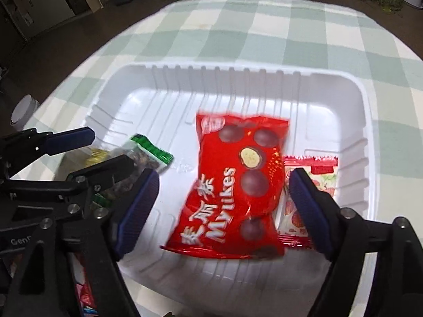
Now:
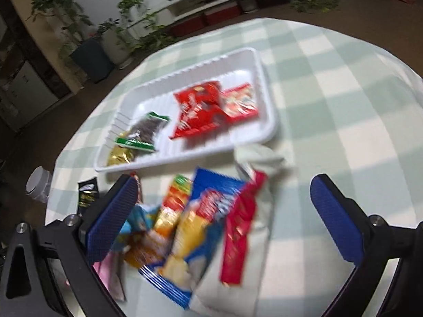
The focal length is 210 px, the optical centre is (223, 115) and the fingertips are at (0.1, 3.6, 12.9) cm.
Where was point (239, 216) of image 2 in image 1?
out of view
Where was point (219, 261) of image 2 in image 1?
out of view
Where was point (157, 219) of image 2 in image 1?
out of view
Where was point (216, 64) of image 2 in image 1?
[283, 78]
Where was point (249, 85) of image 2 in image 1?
[337, 165]
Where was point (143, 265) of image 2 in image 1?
out of view
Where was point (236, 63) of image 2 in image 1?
[320, 92]
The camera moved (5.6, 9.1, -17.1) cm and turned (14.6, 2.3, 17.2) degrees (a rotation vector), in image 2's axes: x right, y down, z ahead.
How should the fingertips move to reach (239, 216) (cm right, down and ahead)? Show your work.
Same point in image 1: out of view, so can't triangulate
Depth ~ 15.3 cm
Right of the camera ~ 1.3 cm
Down from the camera ~ 8.0 cm
From the fingertips = (right, down, depth) - fingertips = (1.3, 8.0, 15.3) - (0.1, 3.6, 12.9) = (1.2, 4.4, 2.4) cm
Between the fingers? no
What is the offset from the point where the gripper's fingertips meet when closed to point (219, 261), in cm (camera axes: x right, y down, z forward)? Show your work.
Same point in image 1: out of view, so can't triangulate
Depth ~ 14.1 cm
Right of the camera ~ -0.4 cm
Down from the camera ~ 11.8 cm
From the fingertips = (right, down, depth) - fingertips = (-0.4, 11.8, 14.1) - (0.1, 3.6, 12.9) = (-0.5, 8.2, 1.2) cm
Between the fingers? no
